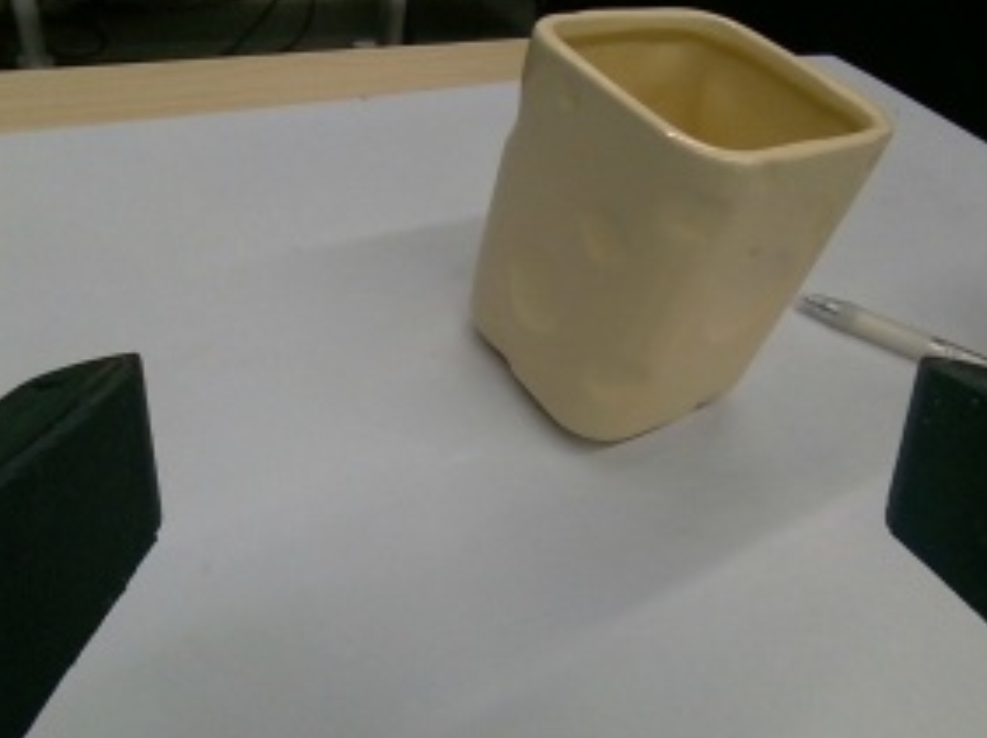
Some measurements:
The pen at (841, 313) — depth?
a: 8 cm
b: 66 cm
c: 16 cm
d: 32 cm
d: 32 cm
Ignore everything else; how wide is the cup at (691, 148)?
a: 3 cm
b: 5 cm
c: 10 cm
c: 10 cm
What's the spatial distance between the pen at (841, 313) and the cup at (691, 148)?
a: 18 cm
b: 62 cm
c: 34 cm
a: 18 cm
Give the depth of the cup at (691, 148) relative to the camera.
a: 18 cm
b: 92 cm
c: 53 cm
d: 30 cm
a: 18 cm
